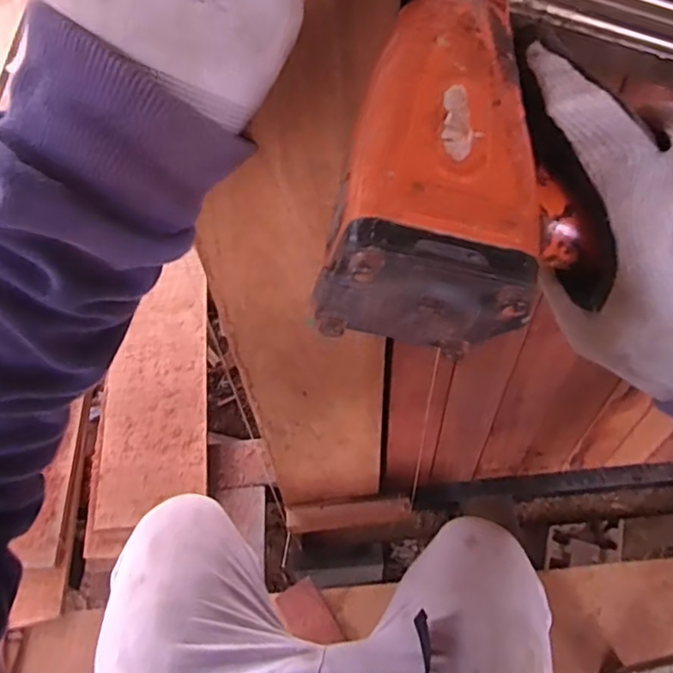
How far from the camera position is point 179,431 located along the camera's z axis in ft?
3.44

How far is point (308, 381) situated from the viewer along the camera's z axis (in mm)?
573

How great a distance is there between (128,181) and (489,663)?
575 mm

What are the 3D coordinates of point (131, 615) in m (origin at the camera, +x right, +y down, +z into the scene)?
(-0.207, 0.281, 0.595)

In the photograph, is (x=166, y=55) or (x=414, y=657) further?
(x=414, y=657)

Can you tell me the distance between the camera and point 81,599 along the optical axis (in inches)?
36.30

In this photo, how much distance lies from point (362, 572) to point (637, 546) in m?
0.76

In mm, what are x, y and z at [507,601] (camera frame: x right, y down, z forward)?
(185, 286, 636)

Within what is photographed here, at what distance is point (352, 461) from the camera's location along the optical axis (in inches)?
28.63

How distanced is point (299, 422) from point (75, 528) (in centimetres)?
56.1

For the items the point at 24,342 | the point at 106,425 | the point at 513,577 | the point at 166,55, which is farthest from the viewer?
the point at 106,425

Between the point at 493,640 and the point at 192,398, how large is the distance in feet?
2.20

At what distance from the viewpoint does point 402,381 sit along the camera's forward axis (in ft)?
2.06

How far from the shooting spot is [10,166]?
0.613 feet

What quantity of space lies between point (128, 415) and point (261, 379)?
1.993 ft

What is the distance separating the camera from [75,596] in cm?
92.4

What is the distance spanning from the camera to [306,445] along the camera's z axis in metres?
0.68

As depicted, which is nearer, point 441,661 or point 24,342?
point 24,342

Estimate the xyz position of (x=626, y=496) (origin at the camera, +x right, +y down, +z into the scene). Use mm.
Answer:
(514, 284, 1045)

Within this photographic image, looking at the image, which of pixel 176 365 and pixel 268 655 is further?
pixel 176 365

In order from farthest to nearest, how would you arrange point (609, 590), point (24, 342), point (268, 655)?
point (609, 590) → point (268, 655) → point (24, 342)

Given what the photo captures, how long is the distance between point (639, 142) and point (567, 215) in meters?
0.03

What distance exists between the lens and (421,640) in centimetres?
59.0
